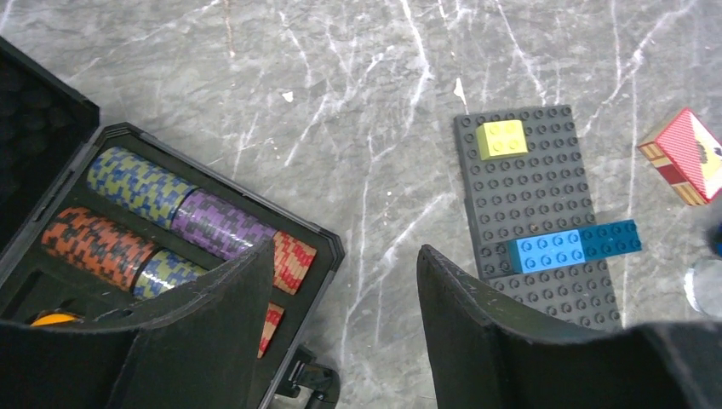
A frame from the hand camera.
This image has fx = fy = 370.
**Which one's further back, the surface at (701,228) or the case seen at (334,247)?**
Comparing the surface at (701,228) with the case seen at (334,247), the object at greater depth is the surface at (701,228).

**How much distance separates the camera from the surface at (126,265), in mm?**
The surface at (126,265) has a depth from the camera of 250 mm.

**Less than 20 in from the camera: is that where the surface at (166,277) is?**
yes

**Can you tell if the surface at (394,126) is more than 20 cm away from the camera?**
yes

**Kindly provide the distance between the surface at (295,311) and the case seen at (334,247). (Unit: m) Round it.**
From the surface at (295,311) to the case seen at (334,247) it is 0.06 m.

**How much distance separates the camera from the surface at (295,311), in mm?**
The camera sees the surface at (295,311) at a depth of 278 mm.

